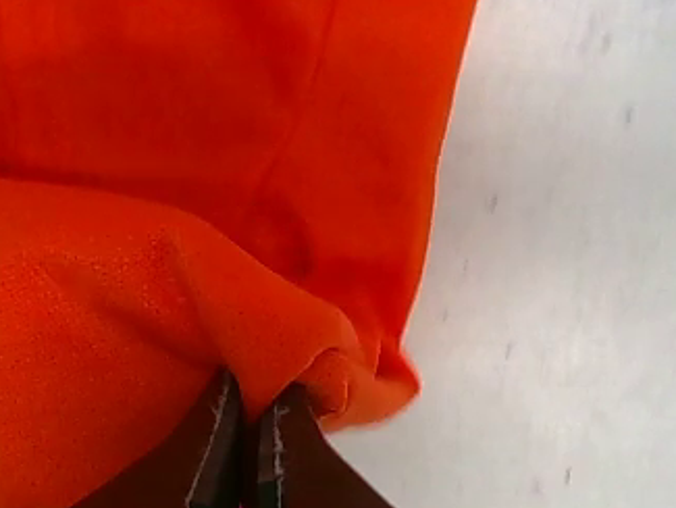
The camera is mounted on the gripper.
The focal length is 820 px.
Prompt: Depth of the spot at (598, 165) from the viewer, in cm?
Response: 25.5 centimeters.

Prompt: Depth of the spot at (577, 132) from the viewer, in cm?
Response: 25.3 centimeters.

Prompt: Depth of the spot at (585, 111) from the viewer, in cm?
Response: 25.2 centimeters.

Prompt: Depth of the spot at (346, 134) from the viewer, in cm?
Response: 24.0 centimeters.

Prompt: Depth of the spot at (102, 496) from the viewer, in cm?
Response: 8.7 centimeters.

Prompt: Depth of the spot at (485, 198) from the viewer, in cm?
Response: 25.7 centimeters.

